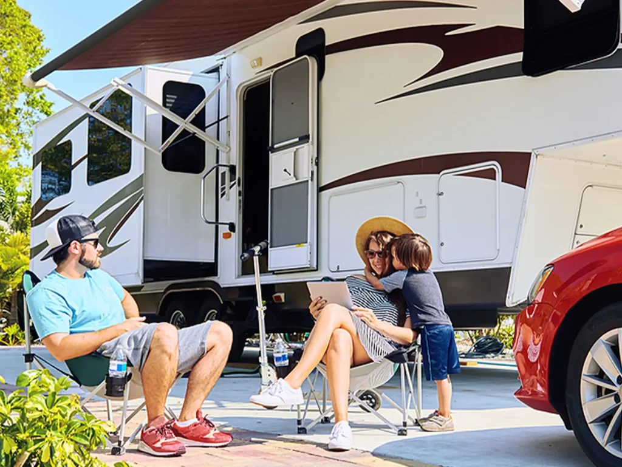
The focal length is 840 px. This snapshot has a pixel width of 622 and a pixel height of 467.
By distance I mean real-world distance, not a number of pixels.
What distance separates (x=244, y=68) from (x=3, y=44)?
15636 millimetres

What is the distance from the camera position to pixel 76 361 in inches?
153

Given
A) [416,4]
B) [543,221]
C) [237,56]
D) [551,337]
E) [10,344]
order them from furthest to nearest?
[10,344]
[237,56]
[416,4]
[543,221]
[551,337]

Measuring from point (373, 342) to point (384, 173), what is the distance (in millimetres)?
2310

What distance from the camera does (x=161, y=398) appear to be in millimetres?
3703

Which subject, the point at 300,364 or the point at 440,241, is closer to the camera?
the point at 300,364

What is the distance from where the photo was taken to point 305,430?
4.28 metres

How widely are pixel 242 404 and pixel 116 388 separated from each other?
6.84ft

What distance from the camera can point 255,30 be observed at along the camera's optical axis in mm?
7480

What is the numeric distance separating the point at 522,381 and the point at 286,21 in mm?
4591

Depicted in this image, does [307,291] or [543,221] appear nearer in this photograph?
[543,221]

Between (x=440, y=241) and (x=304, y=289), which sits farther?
(x=304, y=289)

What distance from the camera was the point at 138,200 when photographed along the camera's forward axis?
8.33 meters

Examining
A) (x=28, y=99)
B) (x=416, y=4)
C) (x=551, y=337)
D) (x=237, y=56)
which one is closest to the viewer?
(x=551, y=337)

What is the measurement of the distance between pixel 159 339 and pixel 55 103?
20.9 metres

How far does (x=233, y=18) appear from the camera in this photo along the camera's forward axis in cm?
703

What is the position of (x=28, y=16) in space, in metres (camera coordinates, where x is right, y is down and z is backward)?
(-7.41, -5.70, -22.11)

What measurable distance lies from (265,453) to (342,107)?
3575 millimetres

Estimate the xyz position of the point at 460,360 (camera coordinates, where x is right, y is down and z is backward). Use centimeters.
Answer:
(167, 141, -938)

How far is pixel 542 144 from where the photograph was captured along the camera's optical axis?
17.0 feet

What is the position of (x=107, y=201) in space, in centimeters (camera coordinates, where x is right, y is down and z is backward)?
(-217, -34, -898)

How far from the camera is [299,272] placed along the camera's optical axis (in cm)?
696

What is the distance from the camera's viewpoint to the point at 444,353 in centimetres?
432
